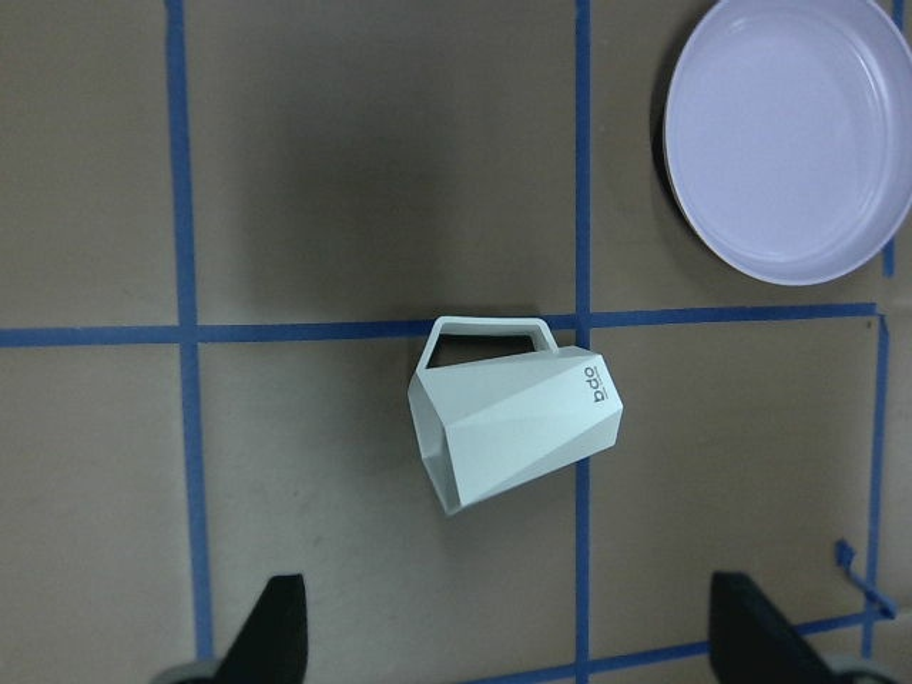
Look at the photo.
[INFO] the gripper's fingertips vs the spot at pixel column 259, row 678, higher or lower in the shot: Higher.
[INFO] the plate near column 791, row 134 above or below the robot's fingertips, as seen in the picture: Above.
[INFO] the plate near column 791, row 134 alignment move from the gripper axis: Right 0.213 m, up 0.169 m.
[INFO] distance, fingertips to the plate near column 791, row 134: 0.409 m.
